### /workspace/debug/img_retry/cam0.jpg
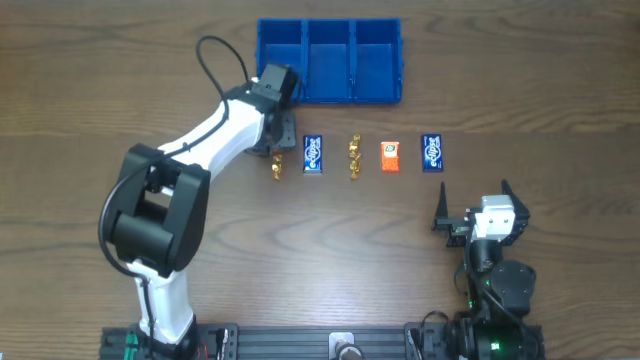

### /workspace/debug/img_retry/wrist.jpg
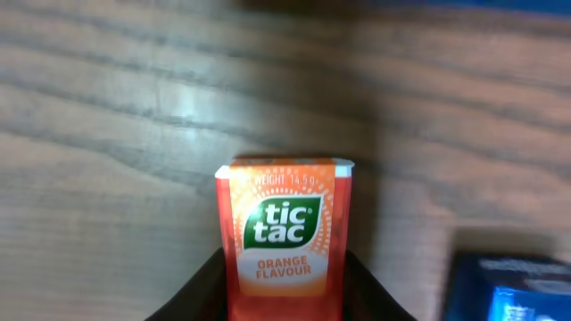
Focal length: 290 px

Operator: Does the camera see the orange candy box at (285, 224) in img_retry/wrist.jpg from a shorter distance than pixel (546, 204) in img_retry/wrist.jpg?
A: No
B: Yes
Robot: B
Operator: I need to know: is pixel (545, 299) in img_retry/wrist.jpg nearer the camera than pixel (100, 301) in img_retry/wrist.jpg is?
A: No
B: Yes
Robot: B
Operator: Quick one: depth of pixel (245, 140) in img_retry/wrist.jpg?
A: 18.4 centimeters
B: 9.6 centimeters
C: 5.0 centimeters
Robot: B
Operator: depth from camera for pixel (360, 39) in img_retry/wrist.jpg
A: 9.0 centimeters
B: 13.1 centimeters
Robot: A
